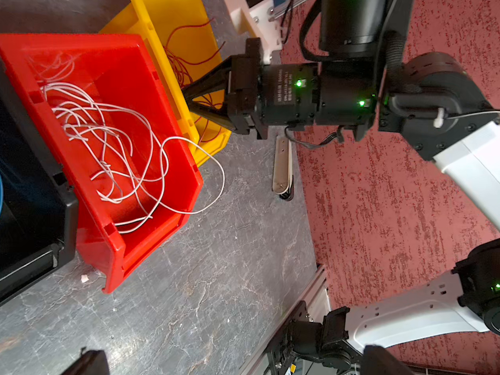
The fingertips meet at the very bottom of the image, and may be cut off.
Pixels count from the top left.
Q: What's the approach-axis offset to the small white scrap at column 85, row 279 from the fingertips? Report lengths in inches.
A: Approximately 5.3 in
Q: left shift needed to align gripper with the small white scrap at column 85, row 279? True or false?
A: True
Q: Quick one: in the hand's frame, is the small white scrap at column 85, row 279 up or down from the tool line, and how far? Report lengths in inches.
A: 3.1 in down
